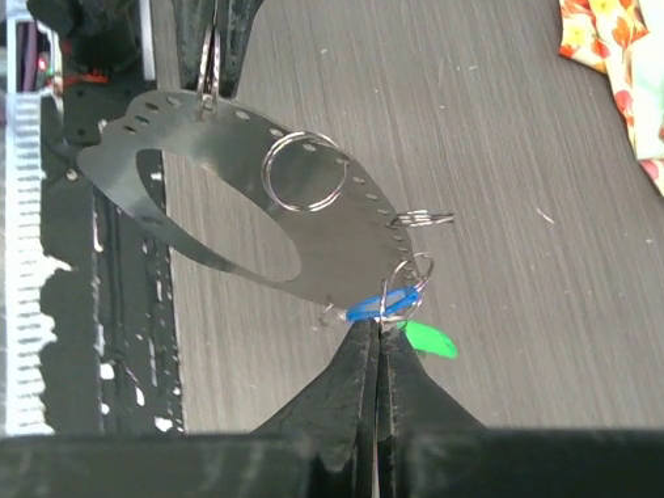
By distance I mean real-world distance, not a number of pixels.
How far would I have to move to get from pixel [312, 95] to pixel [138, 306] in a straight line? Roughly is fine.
27 cm.
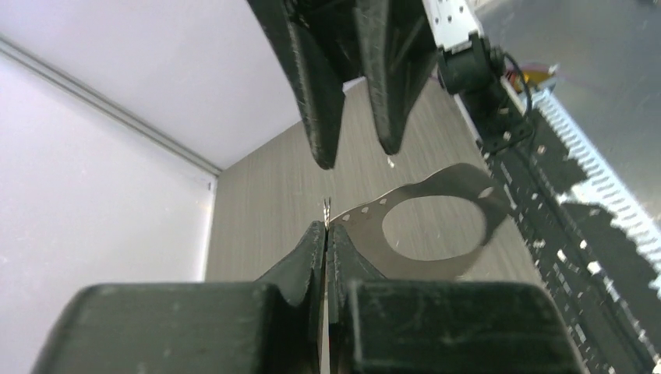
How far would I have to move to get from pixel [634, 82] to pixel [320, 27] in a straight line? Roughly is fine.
50 cm.
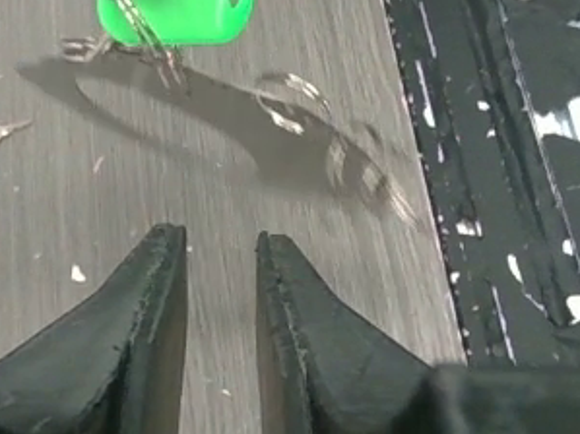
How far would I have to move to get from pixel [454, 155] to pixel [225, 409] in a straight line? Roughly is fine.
17 cm.
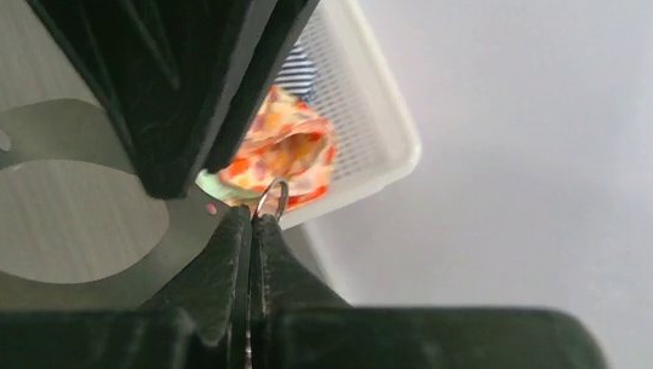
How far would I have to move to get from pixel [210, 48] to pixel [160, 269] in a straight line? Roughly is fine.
48 cm.
